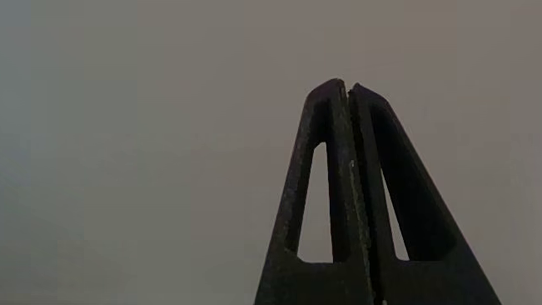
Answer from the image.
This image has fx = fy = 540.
### In terms of distance to the camera, which is greater: the point at <540, 102> or the point at <121, 242>?
the point at <121, 242>

### Depth reading at the point at <97, 103>?
0.568m

### In terms of distance from the camera, does the point at <185, 272> exceed the point at <513, 12>? Write 1 for yes and 0 for no.
1

### Which is closer: the point at <241, 268>, the point at <126, 138>?
the point at <126, 138>

### Compute the norm of the vector from the point at <97, 103> to the point at <185, 272>.
0.299m

